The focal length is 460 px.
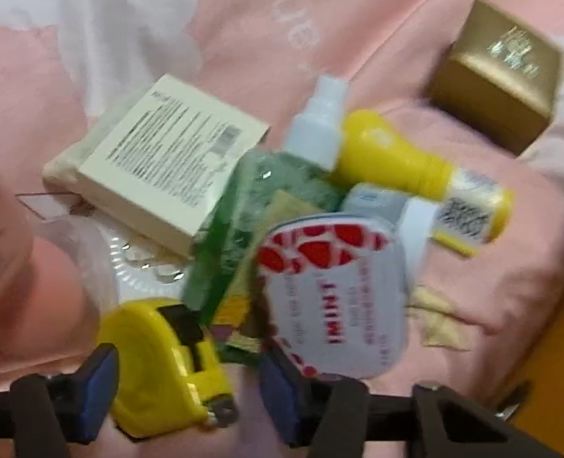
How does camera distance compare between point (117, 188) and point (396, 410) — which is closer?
point (396, 410)

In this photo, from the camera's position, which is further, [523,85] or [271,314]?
[523,85]

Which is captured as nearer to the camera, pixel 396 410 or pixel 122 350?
pixel 396 410

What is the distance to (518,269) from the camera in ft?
0.628

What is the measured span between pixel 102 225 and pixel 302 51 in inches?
5.26

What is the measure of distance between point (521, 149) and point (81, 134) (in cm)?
22.1

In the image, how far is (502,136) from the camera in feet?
0.726

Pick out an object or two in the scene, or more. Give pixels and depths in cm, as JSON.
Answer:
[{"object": "yellow bottle", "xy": [415, 169], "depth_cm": 18.5}, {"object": "cream box", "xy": [167, 160], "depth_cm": 18.9}, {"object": "green spray bottle", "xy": [260, 200], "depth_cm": 16.7}, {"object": "yellow tape measure", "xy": [164, 364], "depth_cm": 14.1}, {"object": "mint tin", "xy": [334, 299], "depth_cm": 15.1}, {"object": "gold box", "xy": [498, 70], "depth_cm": 19.9}]

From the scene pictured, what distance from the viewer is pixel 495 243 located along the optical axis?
192 millimetres

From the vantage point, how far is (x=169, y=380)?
0.461 ft

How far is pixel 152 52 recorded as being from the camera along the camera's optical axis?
21.0 cm

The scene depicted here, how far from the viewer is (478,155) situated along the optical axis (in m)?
0.209

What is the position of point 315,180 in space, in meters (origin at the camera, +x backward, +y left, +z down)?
(-0.175, -0.013, -0.018)

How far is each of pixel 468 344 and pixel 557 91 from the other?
0.134 metres

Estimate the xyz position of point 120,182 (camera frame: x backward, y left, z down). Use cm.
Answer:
(-17.9, 6.5, -1.9)

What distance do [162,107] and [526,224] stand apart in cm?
17.9

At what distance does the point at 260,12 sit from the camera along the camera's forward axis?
0.222 meters

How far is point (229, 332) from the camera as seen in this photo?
16.7 cm
